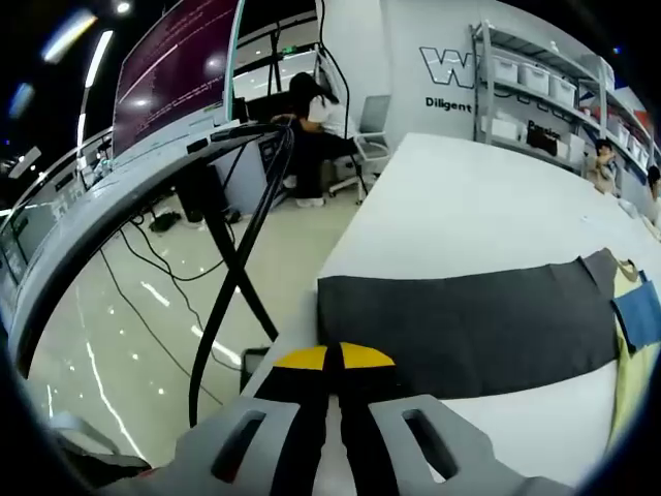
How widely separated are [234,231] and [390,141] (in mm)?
1942

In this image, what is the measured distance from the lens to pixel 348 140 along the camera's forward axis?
5.153ft

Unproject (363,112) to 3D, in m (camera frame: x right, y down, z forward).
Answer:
(0.268, -1.337, 1.857)

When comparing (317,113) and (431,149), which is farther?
(317,113)

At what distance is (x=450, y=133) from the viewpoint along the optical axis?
1967mm

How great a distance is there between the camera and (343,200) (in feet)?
6.858

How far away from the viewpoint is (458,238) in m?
0.225

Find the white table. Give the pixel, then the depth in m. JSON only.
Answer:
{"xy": [465, 207], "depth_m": 0.280}

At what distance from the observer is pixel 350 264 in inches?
8.27

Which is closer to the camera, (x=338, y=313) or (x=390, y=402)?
(x=390, y=402)

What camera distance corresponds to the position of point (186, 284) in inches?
53.10

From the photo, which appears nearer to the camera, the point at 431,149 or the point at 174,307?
the point at 431,149

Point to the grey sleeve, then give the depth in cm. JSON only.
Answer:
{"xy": [465, 326], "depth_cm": 13.3}

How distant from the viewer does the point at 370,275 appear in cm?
19.5

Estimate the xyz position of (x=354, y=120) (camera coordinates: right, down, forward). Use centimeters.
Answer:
(19.8, -132.9, 201.0)

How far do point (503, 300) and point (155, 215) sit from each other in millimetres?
3501

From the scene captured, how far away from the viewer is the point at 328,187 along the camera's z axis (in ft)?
6.679

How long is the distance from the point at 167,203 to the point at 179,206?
57.0 centimetres

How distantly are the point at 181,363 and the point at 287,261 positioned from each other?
966 millimetres
